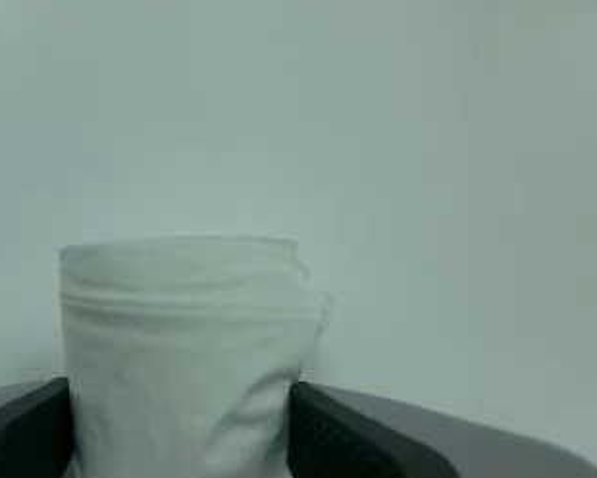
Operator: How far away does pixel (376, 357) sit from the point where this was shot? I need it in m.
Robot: I'd say 0.231 m.
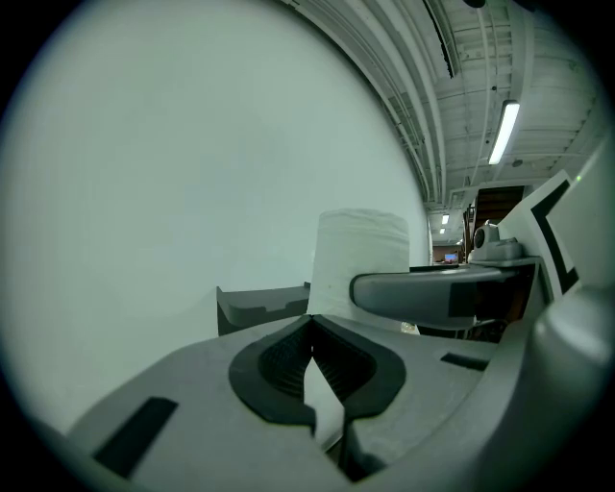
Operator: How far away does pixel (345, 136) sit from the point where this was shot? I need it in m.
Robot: I'd say 0.468 m.
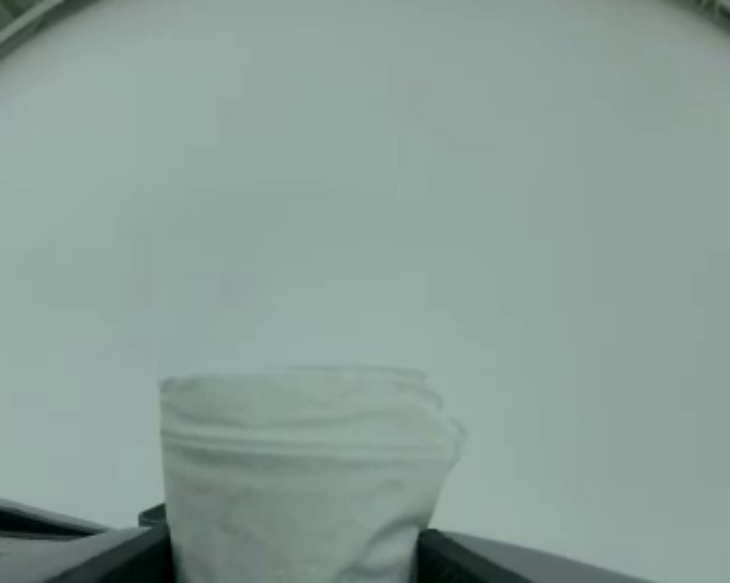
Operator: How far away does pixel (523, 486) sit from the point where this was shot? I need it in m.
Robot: I'd say 0.265 m.
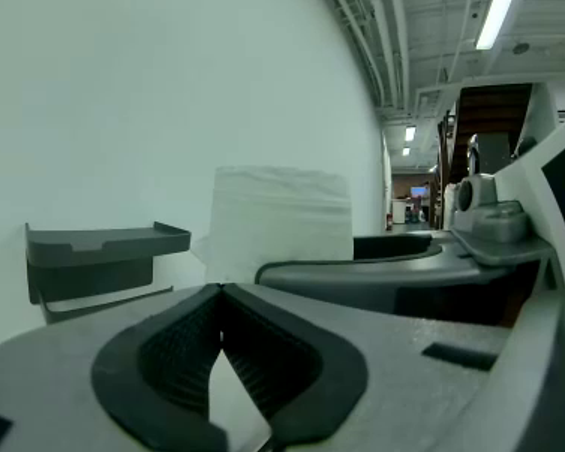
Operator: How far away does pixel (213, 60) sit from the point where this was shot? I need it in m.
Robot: I'd say 0.358 m.
